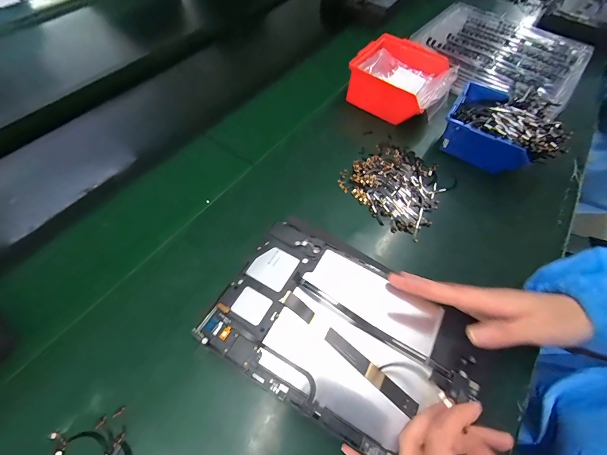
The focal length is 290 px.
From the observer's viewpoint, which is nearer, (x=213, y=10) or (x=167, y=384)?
(x=167, y=384)

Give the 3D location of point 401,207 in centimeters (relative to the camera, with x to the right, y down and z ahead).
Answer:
(12.9, -2.7, 38.4)

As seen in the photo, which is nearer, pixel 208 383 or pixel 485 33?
pixel 208 383

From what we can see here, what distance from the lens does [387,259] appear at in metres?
0.35

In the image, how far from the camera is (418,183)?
0.41m

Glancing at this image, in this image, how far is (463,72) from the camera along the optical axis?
0.47 m

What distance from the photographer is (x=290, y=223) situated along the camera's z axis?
1.113 ft

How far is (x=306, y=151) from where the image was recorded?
450 mm

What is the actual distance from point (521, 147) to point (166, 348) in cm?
47.2

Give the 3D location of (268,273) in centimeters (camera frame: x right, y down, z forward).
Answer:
(-3.6, 4.9, 31.0)

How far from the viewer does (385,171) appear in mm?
419

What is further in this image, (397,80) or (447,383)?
(397,80)

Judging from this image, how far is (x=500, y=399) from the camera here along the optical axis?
341 millimetres

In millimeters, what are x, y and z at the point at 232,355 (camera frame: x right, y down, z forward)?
(-64, 115, 265)

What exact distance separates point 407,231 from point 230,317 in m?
0.24

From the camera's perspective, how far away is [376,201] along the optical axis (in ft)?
1.28

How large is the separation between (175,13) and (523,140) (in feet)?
3.02

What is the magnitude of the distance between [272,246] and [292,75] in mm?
977

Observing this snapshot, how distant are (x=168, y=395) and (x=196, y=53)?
3.845 ft

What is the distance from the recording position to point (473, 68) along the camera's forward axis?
1.554ft

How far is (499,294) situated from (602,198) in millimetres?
683

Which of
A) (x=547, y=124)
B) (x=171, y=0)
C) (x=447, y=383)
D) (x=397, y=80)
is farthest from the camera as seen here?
(x=171, y=0)

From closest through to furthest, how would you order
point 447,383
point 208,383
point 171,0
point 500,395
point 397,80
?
point 447,383
point 208,383
point 500,395
point 397,80
point 171,0
